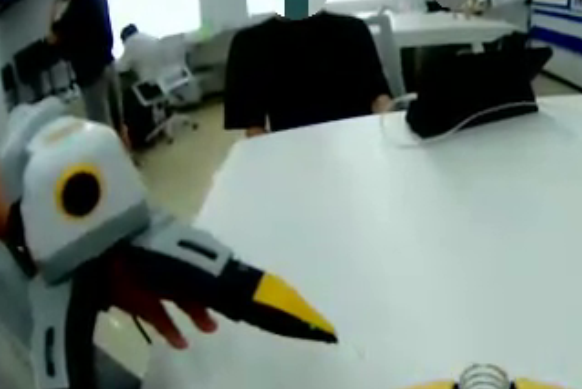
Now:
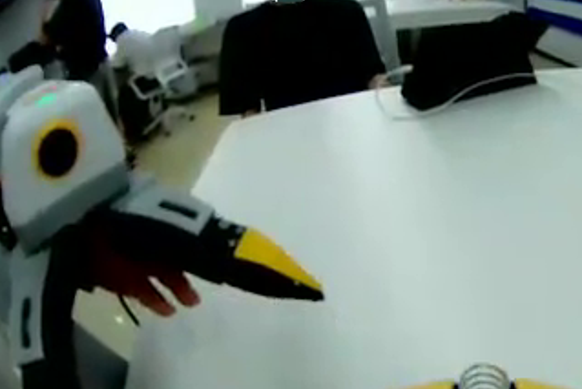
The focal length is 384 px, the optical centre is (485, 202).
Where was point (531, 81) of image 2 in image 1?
[533, 109]
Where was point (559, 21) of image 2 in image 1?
[562, 40]
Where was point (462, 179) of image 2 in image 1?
[465, 211]
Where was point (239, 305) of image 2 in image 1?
[254, 337]
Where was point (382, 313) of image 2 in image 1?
[388, 342]
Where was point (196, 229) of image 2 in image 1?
[215, 270]
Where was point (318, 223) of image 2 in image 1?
[325, 252]
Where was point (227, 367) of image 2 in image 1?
out of view
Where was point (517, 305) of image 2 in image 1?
[515, 338]
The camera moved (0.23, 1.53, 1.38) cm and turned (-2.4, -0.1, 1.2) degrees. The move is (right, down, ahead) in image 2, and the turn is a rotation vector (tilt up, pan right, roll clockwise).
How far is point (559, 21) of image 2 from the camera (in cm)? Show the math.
Same point in image 1: (562, 40)
Lens distortion: too large to triangulate
Depth ≈ 359.3 cm
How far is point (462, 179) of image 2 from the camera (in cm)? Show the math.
Same point in image 1: (465, 211)
Lens distortion: small
With the camera's turn undone = (465, 211) rotated by (2.4, 0.1, -1.2) degrees = (466, 195)
Shift in y = 195 - 179 = 16 px
Pixels from centre = 195 - 202 = -7 px
Depth = (focal length · move down - pixels from centre · move ahead) / shift = (384 · 1.53 - (-7) · 1.38) / 16 = (587.52 - (-9.66)) / 16 = 597.18 / 16 = 37.3 cm
